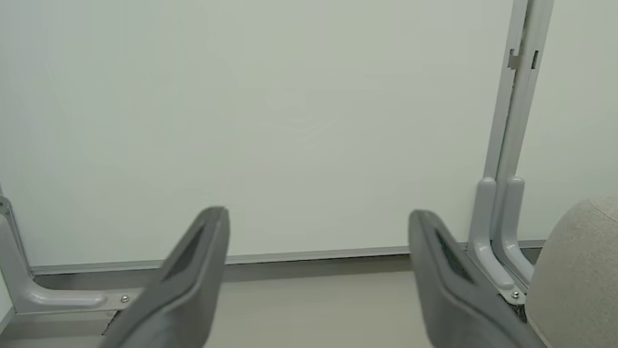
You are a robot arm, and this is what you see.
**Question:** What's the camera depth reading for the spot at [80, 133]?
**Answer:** 0.798 m

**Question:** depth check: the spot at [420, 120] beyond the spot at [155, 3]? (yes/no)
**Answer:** yes

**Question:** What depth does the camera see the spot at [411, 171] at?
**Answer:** 0.918 m

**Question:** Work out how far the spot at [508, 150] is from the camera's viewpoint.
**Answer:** 0.928 m

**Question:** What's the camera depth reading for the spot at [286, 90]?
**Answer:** 0.825 m

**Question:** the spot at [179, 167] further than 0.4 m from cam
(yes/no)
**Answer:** yes

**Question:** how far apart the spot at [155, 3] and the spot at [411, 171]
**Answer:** 0.561 m

